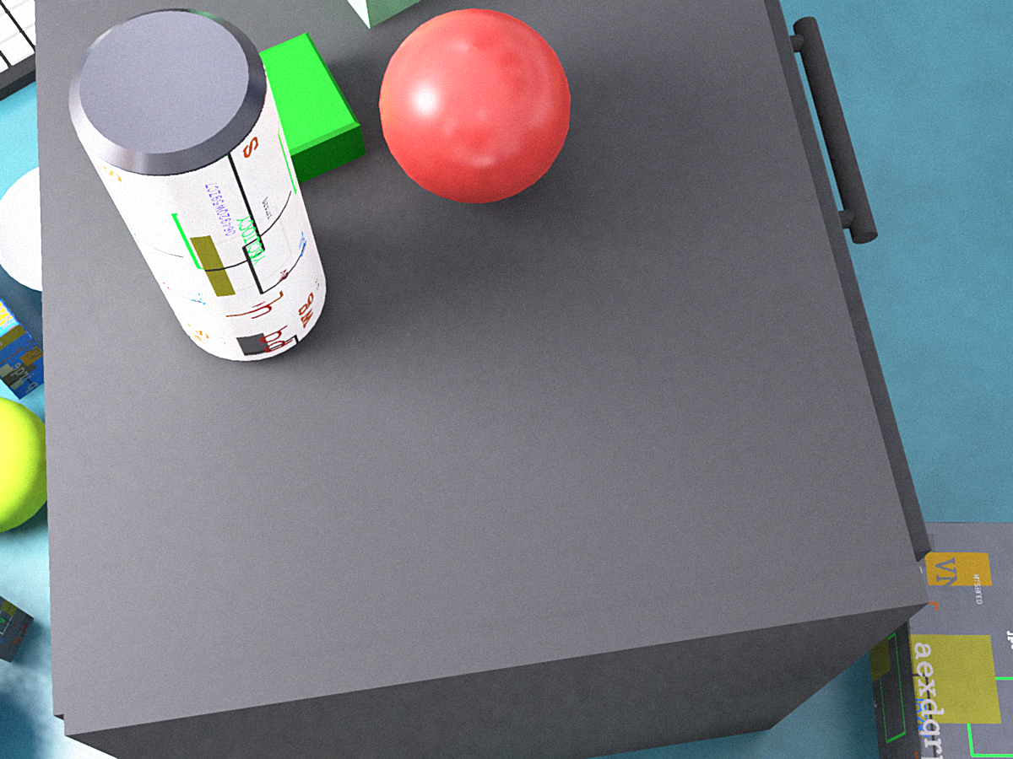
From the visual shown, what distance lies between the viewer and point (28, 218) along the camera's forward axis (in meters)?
0.828

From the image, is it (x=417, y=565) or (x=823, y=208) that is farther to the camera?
(x=823, y=208)

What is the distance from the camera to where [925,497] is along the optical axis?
771mm

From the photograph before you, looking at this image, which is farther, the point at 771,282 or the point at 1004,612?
the point at 1004,612

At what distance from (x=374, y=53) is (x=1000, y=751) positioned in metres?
0.429

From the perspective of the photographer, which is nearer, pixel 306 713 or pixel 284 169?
pixel 284 169

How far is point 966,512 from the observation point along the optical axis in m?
0.767

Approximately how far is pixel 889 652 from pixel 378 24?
406 millimetres

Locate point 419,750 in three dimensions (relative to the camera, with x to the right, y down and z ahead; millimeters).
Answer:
(-37, 161, 590)

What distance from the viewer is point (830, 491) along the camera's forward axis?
0.460m

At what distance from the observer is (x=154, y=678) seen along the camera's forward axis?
17.19 inches

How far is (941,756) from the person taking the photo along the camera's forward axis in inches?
25.26

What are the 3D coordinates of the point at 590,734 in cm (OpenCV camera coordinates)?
(3.9, 16.4, 62.9)

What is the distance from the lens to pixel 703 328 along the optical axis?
18.99 inches

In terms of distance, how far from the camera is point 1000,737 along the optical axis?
25.38 inches

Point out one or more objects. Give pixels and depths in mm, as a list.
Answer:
- can [203,178]: 363 mm

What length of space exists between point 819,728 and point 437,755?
0.226 meters

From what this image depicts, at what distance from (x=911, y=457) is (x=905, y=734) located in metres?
0.174
